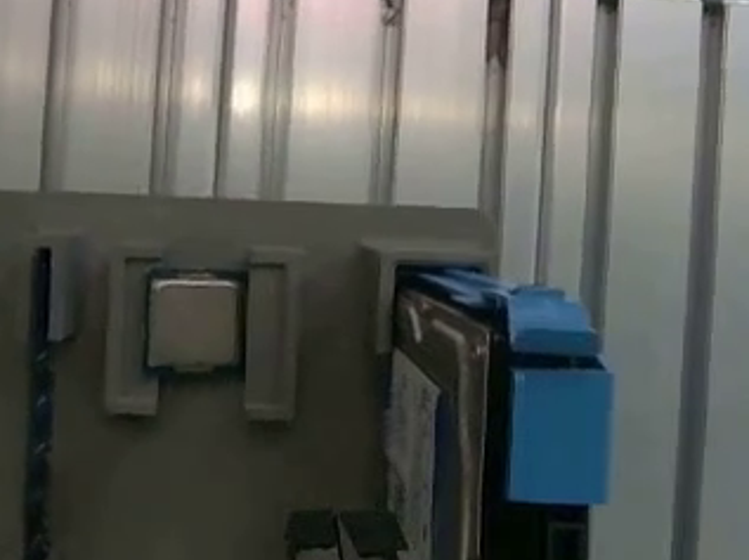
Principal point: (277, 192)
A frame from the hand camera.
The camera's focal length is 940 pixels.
Write the position of the disk relative to the camera as x, y, z, in millimeters, using the axes x right, y down, z forward. Answer: 39, 47, 205
Report the vector from the camera to the small square silver chip as three numbers in millimeters, with axes x right, y down, z forward. Answer: -28, 43, 322
